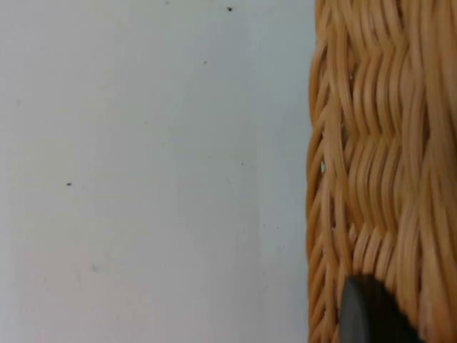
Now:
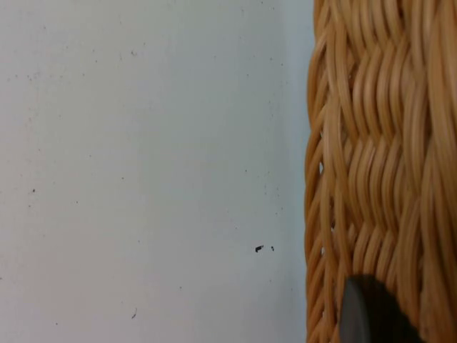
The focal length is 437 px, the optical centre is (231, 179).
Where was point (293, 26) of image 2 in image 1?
[299, 182]
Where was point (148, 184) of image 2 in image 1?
out of view
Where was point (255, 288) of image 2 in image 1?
out of view
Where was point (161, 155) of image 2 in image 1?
out of view
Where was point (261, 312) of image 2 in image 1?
out of view
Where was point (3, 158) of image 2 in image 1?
out of view
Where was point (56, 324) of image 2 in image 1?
out of view
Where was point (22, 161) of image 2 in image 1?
out of view
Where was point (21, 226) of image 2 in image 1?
out of view
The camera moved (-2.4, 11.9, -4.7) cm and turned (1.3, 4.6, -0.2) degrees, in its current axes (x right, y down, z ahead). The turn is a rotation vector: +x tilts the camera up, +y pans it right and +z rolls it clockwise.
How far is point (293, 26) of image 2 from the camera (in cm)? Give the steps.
Same point in image 1: (299, 182)
Lens distortion: small
With the camera's turn undone = (299, 182) rotated by (-1.3, -4.6, 0.2) degrees = (263, 192)
Shift in y = 192 - 26 = 166 px
Pixels from centre = 192 - 179 = 13 px
Depth = (focal length * move down - pixels from centre * move ahead) / shift = (437 * 11.9 - 13 * (-4.7)) / 166 = (5200.3 - (-61.1)) / 166 = 5261.4 / 166 = 31.7 cm
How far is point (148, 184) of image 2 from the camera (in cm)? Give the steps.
Same point in image 1: out of view, so can't triangulate
Estimated depth: about 25.0 cm
